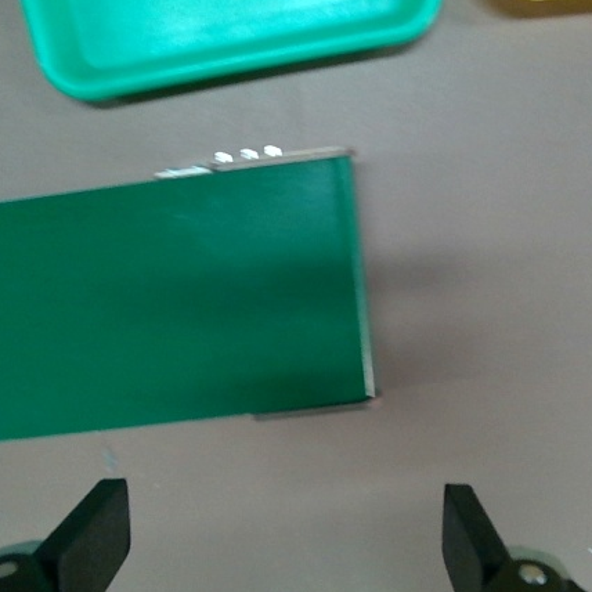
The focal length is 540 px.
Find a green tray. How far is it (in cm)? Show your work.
Location: (115, 31)
Opposite edges: (32, 33), (419, 33)
Size in the image = 419 - 32 = 387 px
True size: about 23.8 cm
Depth = focal length * true size / size in the image = 540 * 23.8 / 387 = 33.2 cm
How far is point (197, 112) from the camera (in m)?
0.360
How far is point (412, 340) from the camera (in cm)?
40.0
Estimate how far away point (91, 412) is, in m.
0.337
